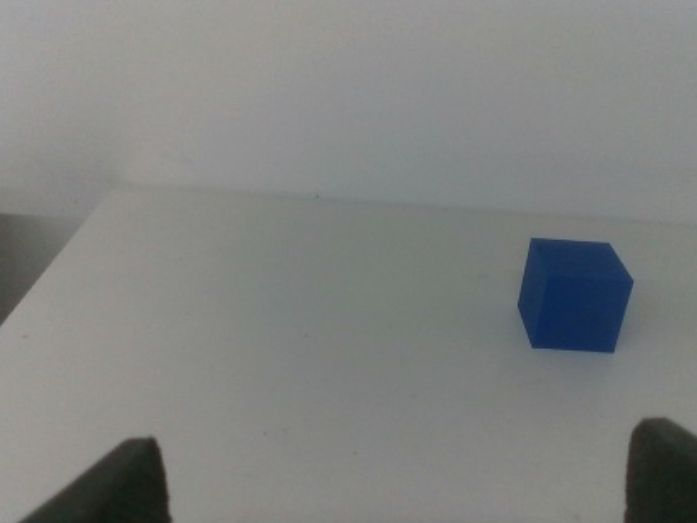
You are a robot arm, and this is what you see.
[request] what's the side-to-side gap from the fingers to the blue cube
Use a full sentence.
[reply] I need to move sideways to line up with the blue cube, and the move is 0.111 m to the right.
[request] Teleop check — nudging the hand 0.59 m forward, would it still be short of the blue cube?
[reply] no
